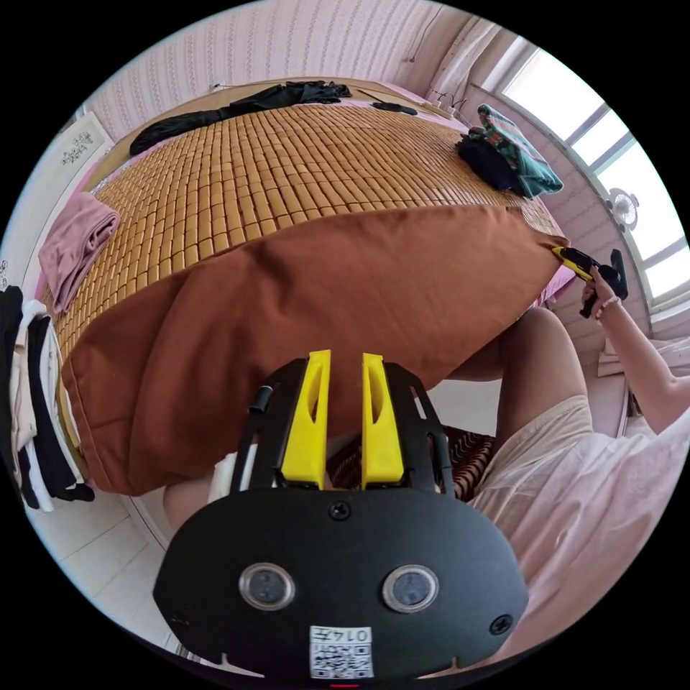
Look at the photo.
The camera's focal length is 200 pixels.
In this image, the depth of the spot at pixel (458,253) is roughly 34.4 cm.
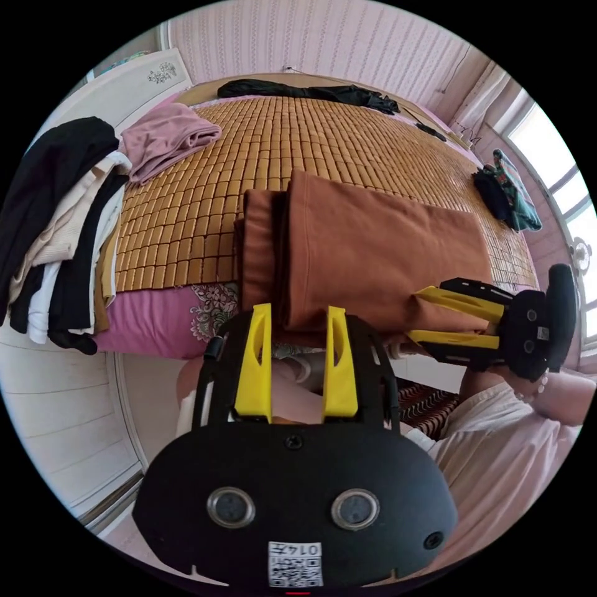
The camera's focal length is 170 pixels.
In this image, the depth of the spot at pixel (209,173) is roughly 32.6 cm.
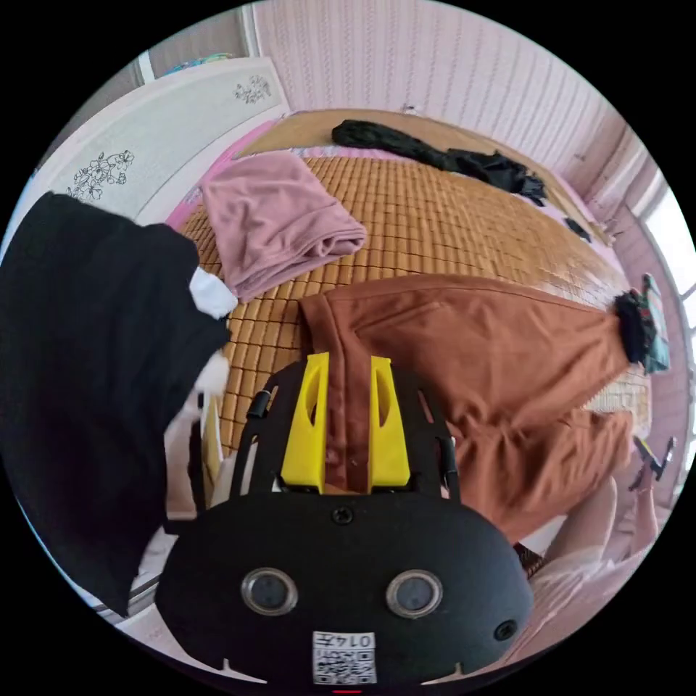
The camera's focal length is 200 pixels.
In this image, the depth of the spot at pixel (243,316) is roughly 36.5 cm.
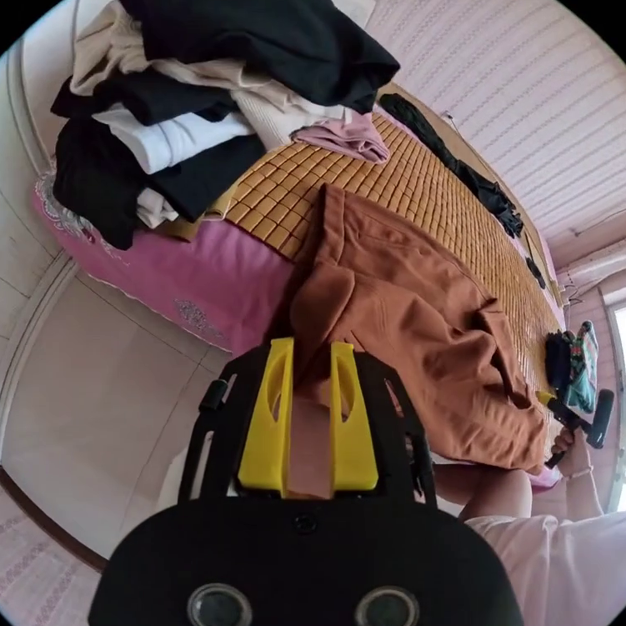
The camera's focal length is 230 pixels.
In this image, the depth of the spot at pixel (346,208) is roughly 45.3 cm.
